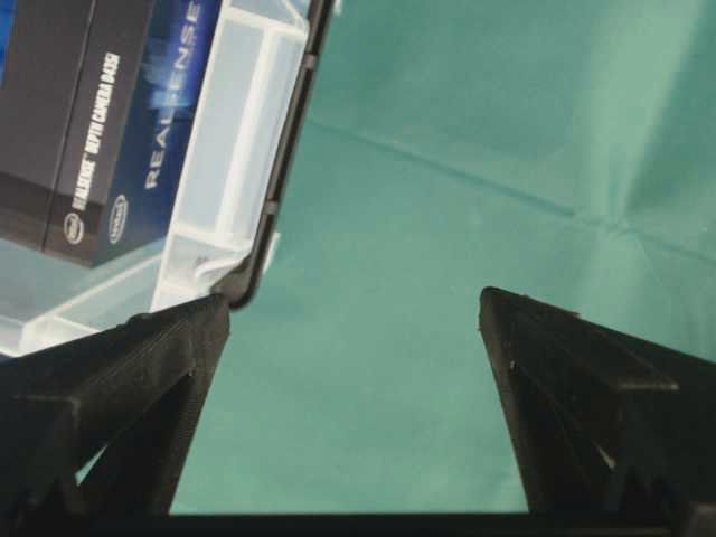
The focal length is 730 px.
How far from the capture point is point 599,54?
0.369m

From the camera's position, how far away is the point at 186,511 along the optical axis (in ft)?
1.470

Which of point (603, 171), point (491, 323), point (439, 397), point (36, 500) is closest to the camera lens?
point (36, 500)

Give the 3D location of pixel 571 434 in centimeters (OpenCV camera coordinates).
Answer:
(3.7, 2.7, 12.4)

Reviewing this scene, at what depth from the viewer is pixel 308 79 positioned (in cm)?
28.5

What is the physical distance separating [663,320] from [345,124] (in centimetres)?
20.2

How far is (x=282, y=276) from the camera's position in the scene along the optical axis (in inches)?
16.22

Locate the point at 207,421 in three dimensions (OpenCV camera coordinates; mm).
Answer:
(-88, 86, 434)

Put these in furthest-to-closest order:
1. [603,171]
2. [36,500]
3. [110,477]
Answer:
[603,171]
[110,477]
[36,500]

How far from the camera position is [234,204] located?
238mm

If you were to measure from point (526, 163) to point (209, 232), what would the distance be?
20.6 cm

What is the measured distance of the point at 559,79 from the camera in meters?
0.374

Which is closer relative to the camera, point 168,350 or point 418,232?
point 168,350

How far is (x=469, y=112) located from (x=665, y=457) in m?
0.320

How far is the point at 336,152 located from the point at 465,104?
73 millimetres

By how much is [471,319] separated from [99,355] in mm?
314

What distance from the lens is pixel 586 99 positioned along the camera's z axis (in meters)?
0.374

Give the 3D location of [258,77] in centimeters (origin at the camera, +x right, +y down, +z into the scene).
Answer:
(-3.0, -6.2, 22.8)

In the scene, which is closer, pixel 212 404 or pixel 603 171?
pixel 603 171

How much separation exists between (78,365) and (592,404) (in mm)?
73

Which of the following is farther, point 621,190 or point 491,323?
point 621,190

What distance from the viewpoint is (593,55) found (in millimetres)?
369

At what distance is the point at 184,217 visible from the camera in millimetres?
237
